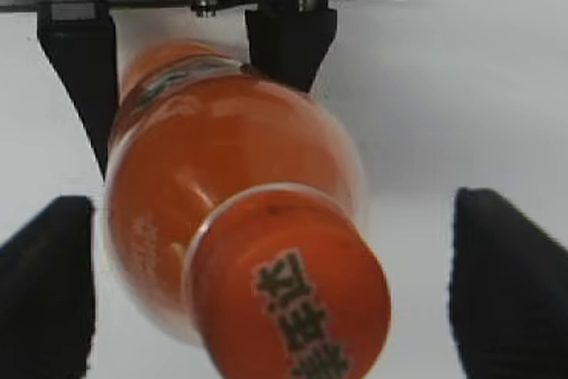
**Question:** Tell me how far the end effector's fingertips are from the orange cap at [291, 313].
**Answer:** 0.5 in

